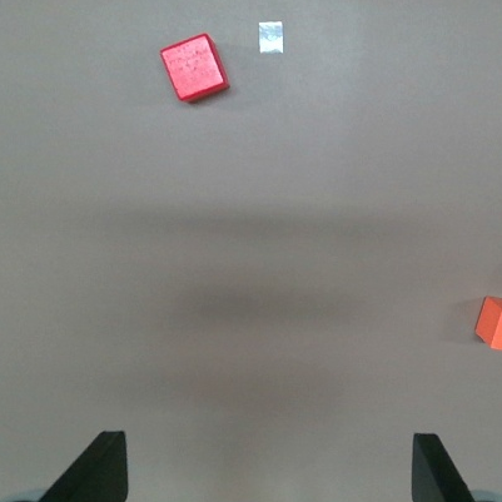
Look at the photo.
Work out how the tool tip must move in its own frame to touch the red block. I need it in millimeters.
Answer: Left 93 millimetres / up 219 millimetres / forward 318 millimetres
